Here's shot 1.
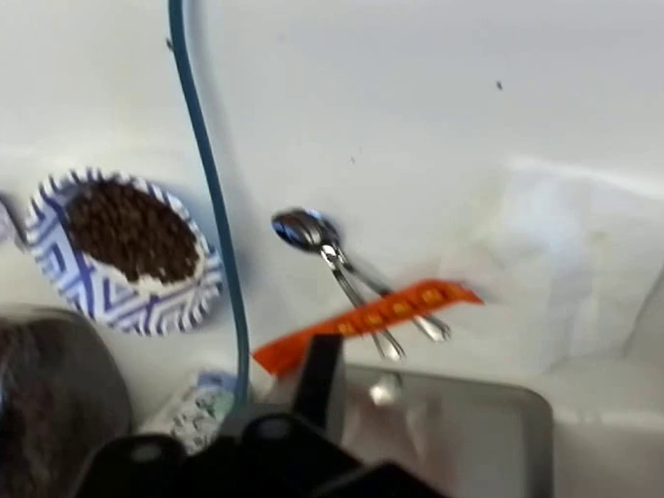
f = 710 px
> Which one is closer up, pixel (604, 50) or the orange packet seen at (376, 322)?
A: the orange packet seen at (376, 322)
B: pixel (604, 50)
B
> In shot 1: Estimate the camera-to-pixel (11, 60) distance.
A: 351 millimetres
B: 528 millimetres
B
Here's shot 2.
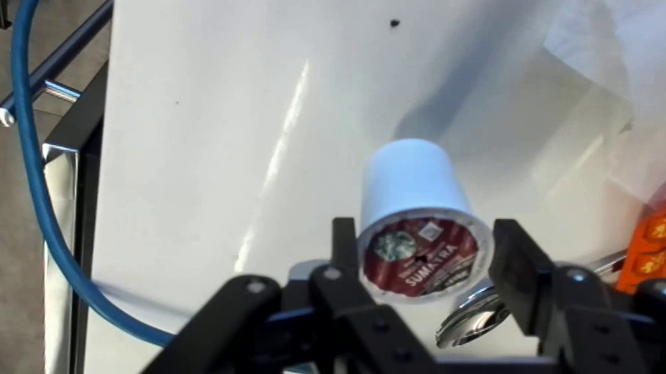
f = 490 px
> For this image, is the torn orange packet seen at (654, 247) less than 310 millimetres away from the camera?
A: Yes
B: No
A
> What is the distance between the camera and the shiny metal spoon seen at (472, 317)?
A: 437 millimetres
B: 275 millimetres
B
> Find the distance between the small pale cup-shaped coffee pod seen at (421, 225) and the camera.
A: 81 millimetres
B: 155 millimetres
B
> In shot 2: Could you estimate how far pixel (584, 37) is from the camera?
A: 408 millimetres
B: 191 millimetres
B
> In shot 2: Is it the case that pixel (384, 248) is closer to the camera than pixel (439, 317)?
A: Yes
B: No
A
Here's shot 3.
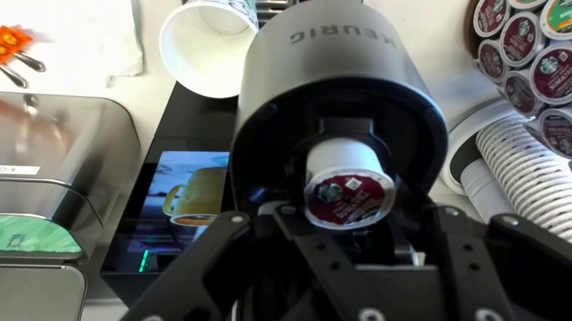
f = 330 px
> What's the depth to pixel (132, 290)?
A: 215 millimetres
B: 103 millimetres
A
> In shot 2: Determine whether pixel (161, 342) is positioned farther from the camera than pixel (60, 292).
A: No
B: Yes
A
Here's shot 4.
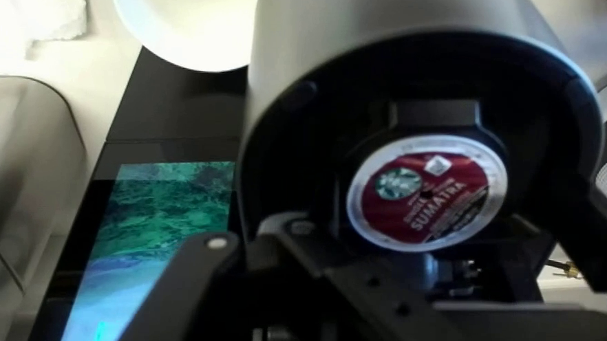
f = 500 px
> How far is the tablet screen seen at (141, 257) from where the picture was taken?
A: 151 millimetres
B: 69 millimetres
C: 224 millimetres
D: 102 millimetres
C
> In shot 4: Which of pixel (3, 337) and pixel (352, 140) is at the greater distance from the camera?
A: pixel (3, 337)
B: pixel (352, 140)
A
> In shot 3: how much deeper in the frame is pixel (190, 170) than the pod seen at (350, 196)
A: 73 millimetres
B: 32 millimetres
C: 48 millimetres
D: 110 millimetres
D
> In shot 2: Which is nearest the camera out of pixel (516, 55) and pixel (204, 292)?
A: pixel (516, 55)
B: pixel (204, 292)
A
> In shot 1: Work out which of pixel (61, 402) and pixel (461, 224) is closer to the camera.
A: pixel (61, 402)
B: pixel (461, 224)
B
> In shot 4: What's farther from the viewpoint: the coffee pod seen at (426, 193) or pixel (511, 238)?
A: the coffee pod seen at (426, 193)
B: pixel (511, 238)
B
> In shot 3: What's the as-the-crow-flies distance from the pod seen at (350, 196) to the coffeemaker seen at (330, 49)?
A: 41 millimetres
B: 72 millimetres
B
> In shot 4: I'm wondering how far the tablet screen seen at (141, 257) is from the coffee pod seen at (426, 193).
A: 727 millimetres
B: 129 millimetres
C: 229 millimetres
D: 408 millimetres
B
